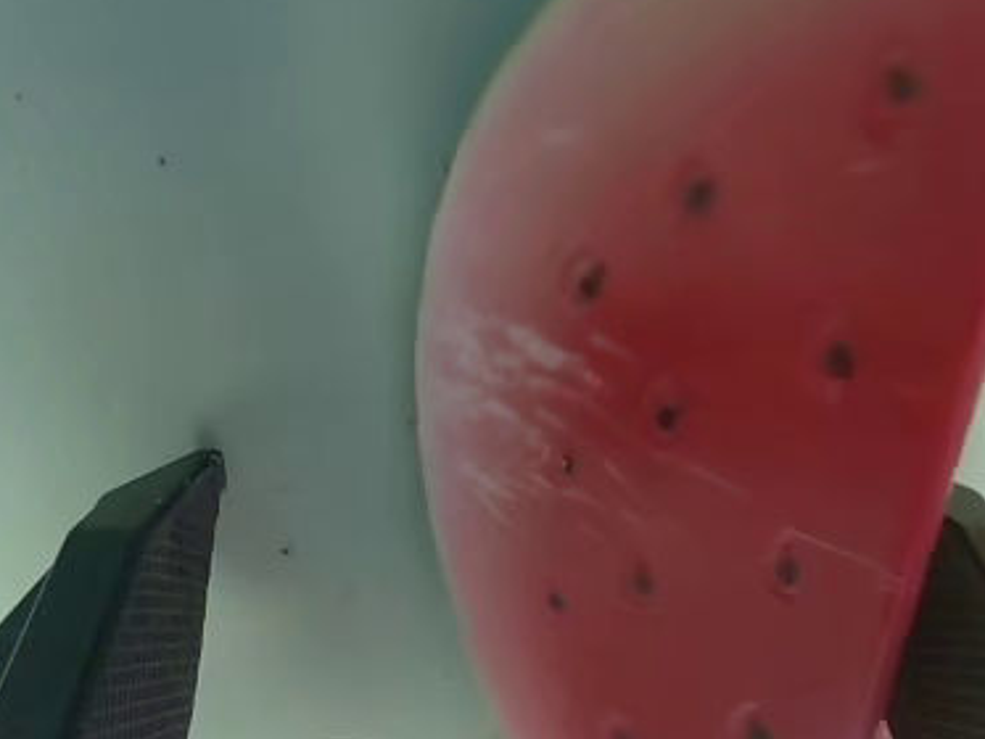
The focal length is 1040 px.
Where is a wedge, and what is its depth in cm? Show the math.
Position in the image: (695, 320)
Edges: (442, 211), (984, 379)
Apparent size = sqrt((984 - 442)^2 + (379 - 211)^2) = 567 px
Actual size ≈ 5.4 cm
Distance from the camera = focal length * actual size / apparent size = 1040 * 5.4 / 567 = 9.9 cm
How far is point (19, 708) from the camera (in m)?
0.081
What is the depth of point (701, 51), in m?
0.085
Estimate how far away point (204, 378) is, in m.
0.129
